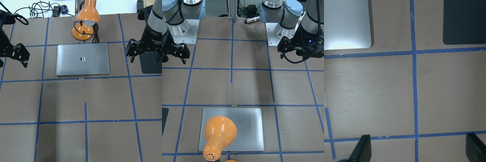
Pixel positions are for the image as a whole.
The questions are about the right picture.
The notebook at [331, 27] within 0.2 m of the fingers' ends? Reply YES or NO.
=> NO
